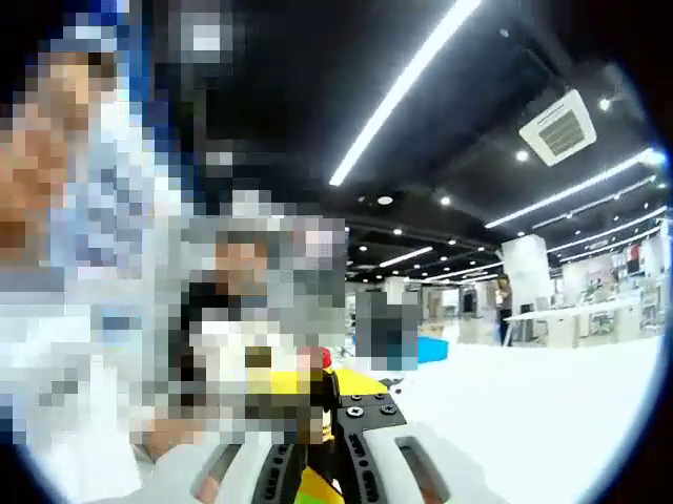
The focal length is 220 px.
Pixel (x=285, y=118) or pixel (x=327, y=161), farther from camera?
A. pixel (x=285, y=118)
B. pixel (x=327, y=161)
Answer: B
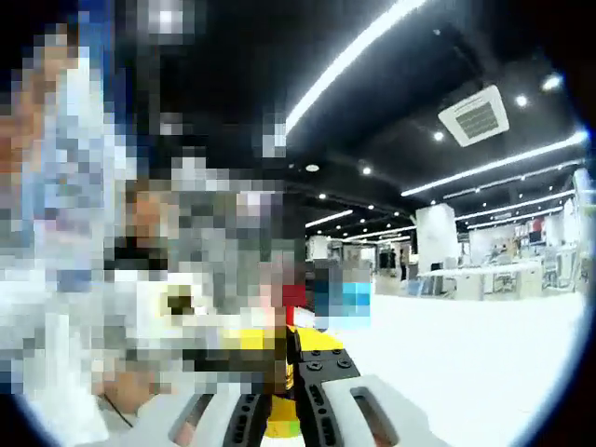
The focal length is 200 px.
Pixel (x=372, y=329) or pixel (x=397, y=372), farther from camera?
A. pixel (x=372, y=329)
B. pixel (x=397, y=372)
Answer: A
